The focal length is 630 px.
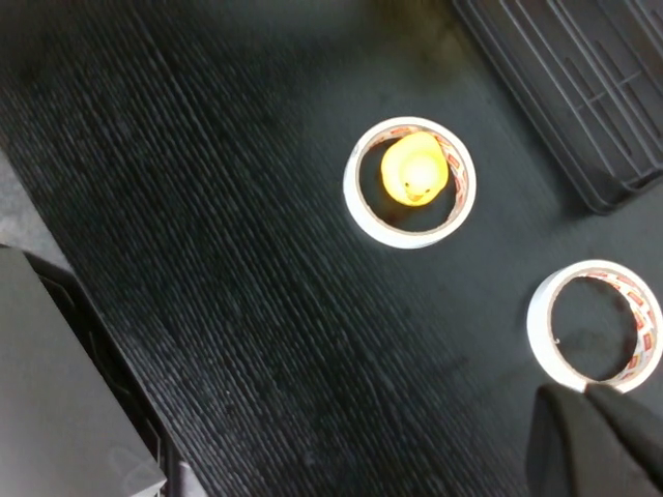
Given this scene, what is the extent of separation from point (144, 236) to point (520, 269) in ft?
0.900

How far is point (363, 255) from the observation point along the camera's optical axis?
0.455 metres

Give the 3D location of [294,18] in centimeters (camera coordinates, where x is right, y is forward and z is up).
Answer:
(-2.6, 47.9, 18.5)

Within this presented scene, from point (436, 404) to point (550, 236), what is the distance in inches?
6.17

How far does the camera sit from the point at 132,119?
1.460 feet

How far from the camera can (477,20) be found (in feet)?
1.623

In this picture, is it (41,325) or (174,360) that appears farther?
(41,325)

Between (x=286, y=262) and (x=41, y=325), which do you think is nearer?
(x=286, y=262)

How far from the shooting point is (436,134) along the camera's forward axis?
0.461 meters

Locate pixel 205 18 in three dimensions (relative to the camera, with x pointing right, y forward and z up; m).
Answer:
(-0.091, 0.467, 0.180)

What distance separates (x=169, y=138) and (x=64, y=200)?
3.24 inches

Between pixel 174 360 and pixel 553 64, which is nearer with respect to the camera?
pixel 174 360

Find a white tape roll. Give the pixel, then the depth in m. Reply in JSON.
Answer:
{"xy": [591, 329], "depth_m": 0.473}

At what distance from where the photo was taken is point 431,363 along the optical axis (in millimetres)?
449

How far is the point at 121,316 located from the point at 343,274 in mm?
154

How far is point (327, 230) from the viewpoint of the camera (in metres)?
0.454

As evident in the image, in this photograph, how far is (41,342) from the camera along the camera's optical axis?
91.0 centimetres

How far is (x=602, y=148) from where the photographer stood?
0.477 meters
